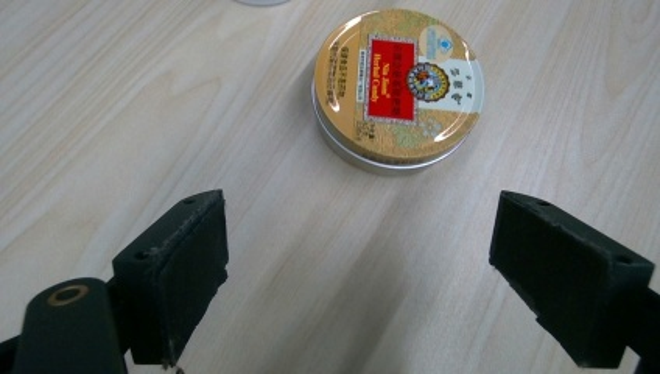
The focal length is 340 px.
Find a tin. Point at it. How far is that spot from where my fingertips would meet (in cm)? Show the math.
Where the fingertips would meet: pixel (358, 209), depth ~ 11.4 cm
Tin: pixel (397, 88), depth ~ 13.6 cm
Ahead = object depth - fingertip depth = 13.6 - 11.4 = 2.2 cm
Right of the fingertips ~ 1.8 cm
Down from the fingertips ~ -4.7 cm
Straight-line distance = sqrt(ahead**2 + right**2 + down**2) = sqrt(2.2**2 + 1.8**2 + (-4.7)**2) = 5.5 cm
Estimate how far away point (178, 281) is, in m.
0.069
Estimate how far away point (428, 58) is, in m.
0.140
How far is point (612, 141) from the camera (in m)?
0.161
